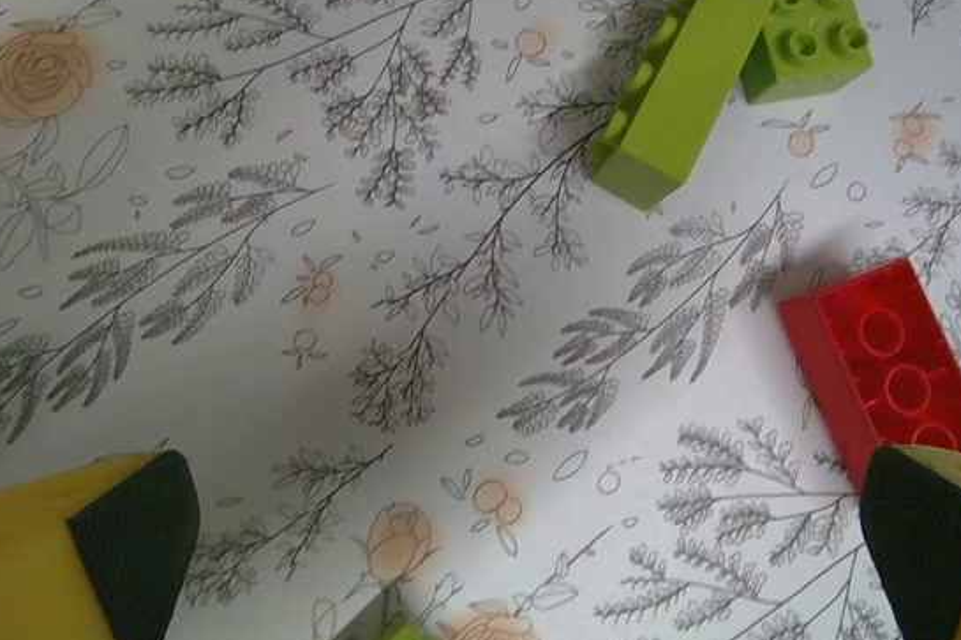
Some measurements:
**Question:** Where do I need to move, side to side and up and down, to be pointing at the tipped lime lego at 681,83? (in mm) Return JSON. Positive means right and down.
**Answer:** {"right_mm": 41, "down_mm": -28}

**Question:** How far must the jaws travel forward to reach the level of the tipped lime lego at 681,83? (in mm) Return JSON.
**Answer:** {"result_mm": 107}

